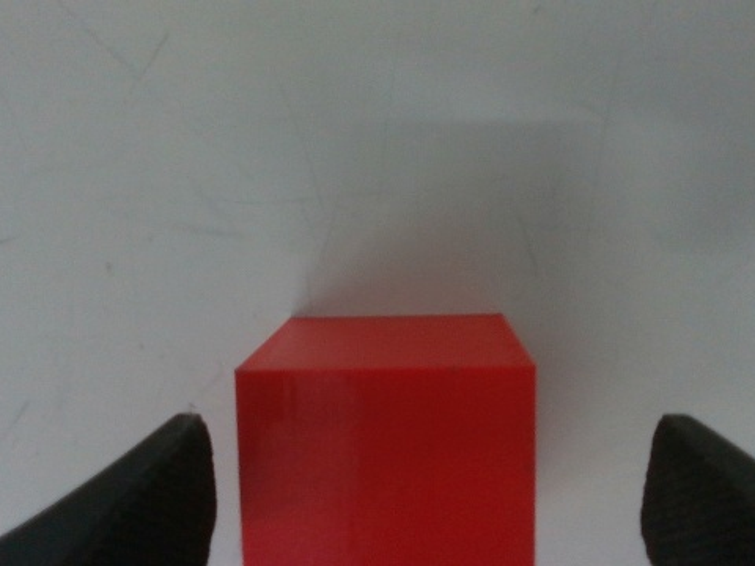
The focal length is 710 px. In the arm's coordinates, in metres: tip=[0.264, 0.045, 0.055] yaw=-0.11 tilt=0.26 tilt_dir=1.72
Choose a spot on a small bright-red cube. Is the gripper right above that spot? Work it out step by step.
Small bright-red cube: pixel (386, 437)
Where the gripper would land: (430, 471)
Gap right in the picture: about -0.008 m
Gap up in the picture: about 0.006 m
Picture right, in the arm's axes = (cos(yaw), sin(yaw)) = (cos(-0.11), sin(-0.11)) = (0.994, -0.110)
Picture up, in the arm's axes = (-sin(yaw), cos(yaw)) = (0.110, 0.994)
Move = gap right * picture right + gap up * picture up = -0.008 * (0.994, -0.110) + 0.006 * (0.110, 0.994) = (-0.007, 0.007) m
New position = tip + move = (0.264, 0.045) + (-0.007, 0.007) = (0.257, 0.052) m
Length of the move = sqrt((-0.007)^2 + 0.007^2) = 0.010 m
Lined up (within 0.02 m)? 0.010 < 0.02, so yes
